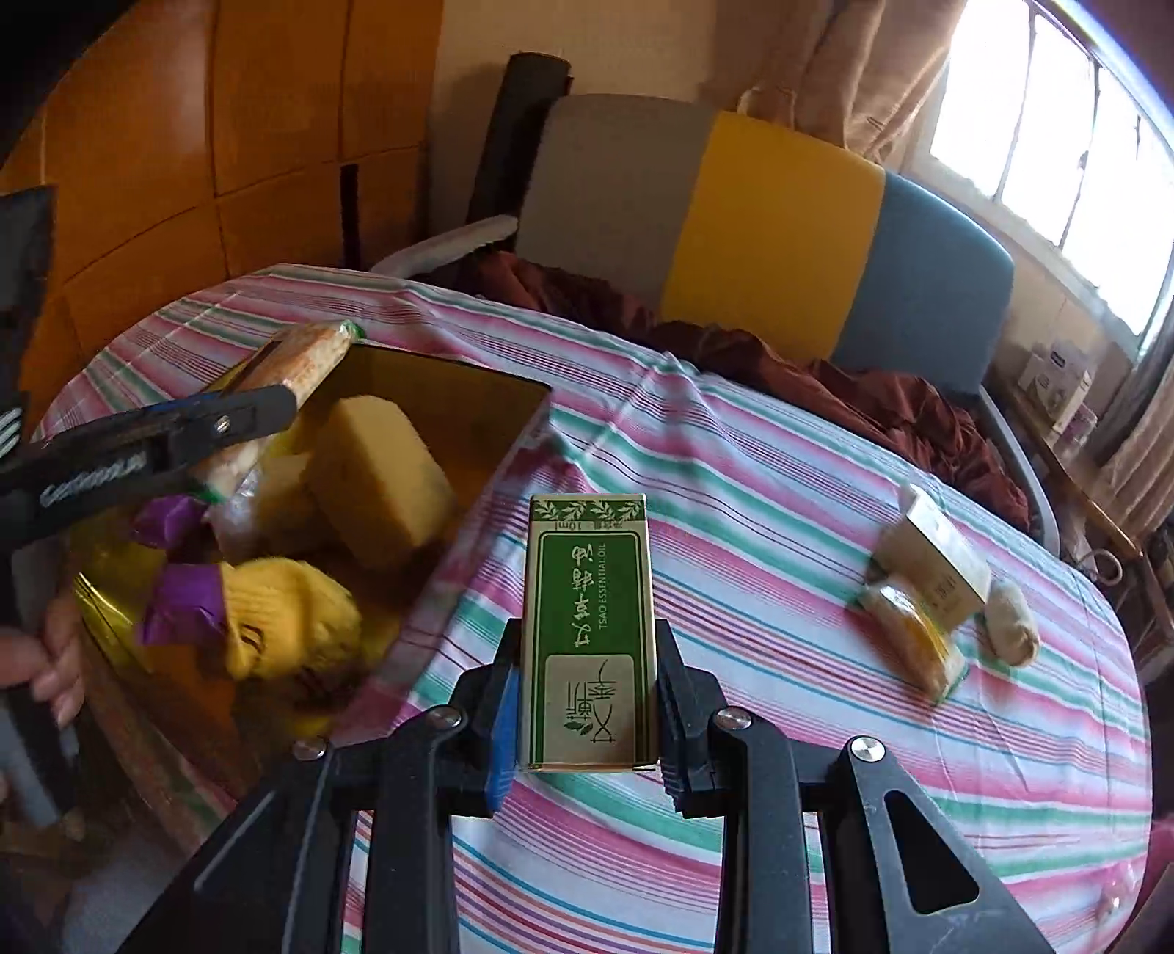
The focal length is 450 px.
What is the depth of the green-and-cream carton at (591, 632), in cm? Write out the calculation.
Real size ≈ 3.0 cm
Edges: (524, 632), (653, 632)
Size in the image = 653 - 524 = 129 px
Depth = focal length · real size / size in the image = 450 · 3.0 / 129 = 10.5 cm
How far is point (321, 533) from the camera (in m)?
0.217
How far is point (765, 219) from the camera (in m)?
0.707
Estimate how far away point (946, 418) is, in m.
0.505
